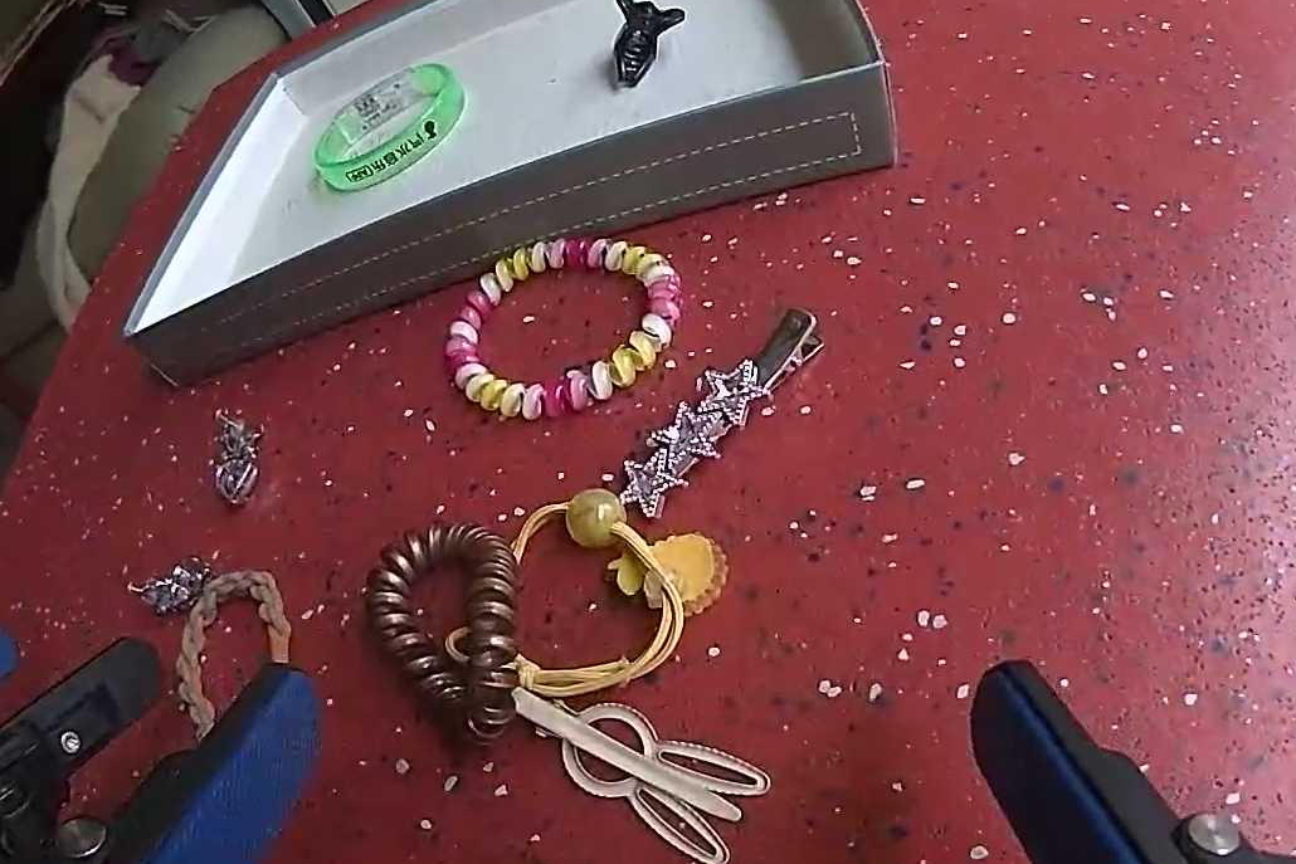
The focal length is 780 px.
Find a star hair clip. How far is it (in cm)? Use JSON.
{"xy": [730, 394], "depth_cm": 17.6}
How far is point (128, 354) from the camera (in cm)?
33.0
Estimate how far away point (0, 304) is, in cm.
92.8
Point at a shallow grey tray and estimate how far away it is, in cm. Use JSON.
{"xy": [765, 93], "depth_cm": 18.8}
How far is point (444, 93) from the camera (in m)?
0.29
